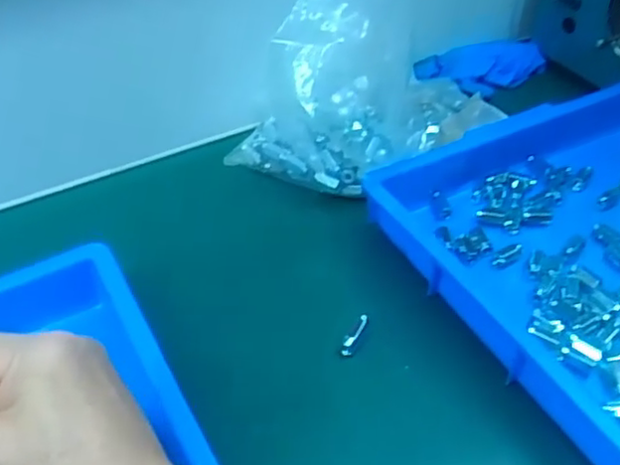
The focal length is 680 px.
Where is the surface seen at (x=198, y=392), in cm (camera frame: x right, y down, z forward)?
(-7.1, 10.1, 43.4)

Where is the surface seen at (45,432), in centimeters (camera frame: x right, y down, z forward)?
(-10.0, 7.6, 26.1)

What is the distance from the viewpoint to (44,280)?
0.437 m

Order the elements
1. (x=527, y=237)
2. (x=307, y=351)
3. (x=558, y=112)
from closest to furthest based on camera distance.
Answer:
(x=307, y=351), (x=527, y=237), (x=558, y=112)

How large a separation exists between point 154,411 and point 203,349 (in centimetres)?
9.7

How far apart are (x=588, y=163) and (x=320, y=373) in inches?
11.64

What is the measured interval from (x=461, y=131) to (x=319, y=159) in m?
0.113

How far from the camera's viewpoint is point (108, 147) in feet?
1.814

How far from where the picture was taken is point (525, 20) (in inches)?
26.61

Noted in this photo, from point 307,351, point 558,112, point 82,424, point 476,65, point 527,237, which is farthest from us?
point 476,65

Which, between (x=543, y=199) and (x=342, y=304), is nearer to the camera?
(x=342, y=304)

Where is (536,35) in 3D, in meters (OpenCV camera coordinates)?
(0.224, -0.196, 0.671)

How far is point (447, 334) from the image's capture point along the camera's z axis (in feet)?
1.455

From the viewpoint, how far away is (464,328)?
0.443m

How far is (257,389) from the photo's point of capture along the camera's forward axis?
43.2 centimetres

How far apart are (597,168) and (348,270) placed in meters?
0.232

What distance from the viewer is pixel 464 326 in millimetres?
443

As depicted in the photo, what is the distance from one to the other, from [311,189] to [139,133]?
0.481 ft

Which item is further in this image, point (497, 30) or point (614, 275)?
point (497, 30)

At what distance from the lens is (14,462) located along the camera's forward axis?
0.257 m

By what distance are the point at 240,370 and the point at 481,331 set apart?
0.157 metres

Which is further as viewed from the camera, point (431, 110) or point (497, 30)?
point (497, 30)

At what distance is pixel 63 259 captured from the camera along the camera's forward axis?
1.436 ft
